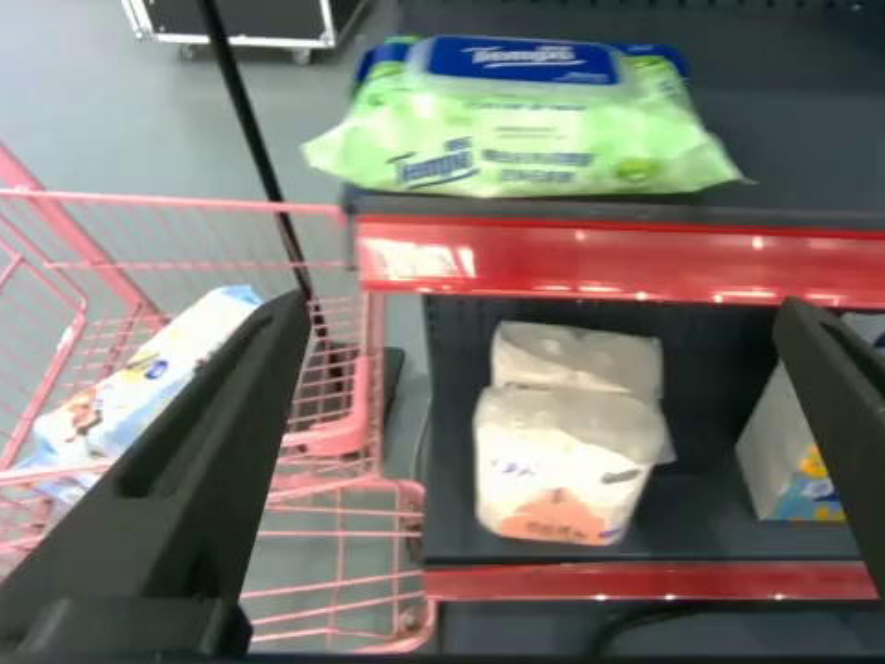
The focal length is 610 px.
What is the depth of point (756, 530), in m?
0.641
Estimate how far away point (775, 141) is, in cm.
35.7
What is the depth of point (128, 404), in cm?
53.7
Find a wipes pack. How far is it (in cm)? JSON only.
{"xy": [487, 117], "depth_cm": 28.1}
